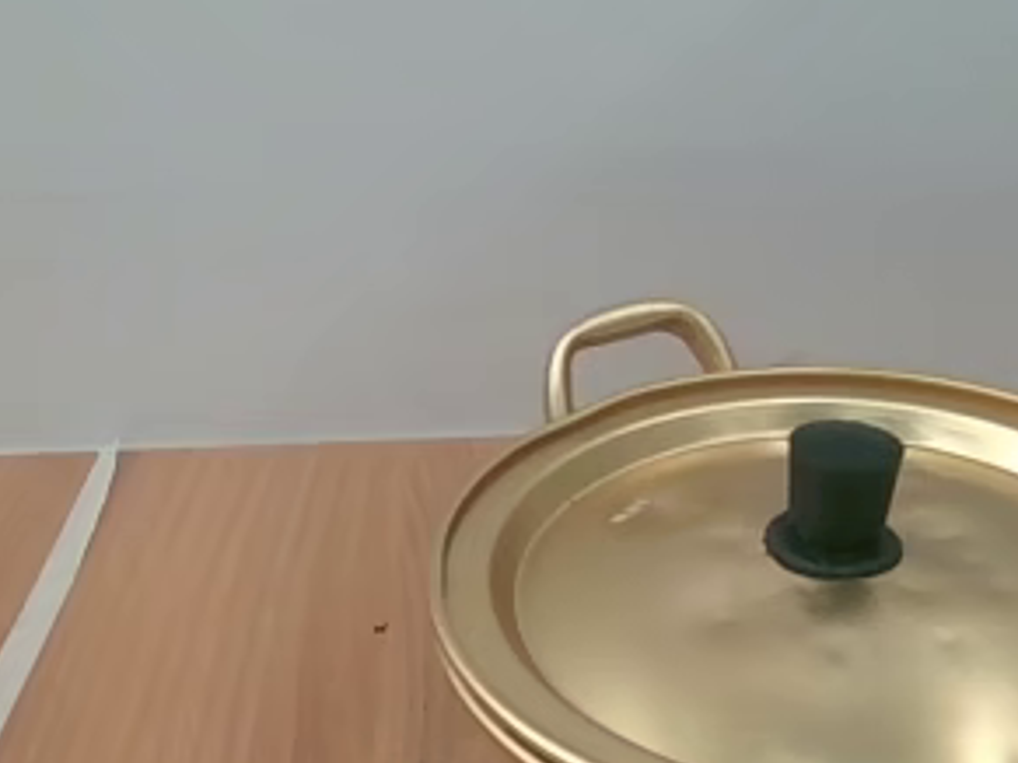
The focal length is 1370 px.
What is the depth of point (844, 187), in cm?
45.1
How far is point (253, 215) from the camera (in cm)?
45.6
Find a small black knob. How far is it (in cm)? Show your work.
Location: (837, 498)
Opposite edges: (831, 579), (836, 422)
Apparent span = √((836 − 831)² + (579 − 422)²) = 157 px
Physical span ≈ 3.1 cm
Distance = focal length × physical span ÷ apparent span = 1370 × 3.1 ÷ 157 = 27.1 cm
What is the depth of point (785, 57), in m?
0.429
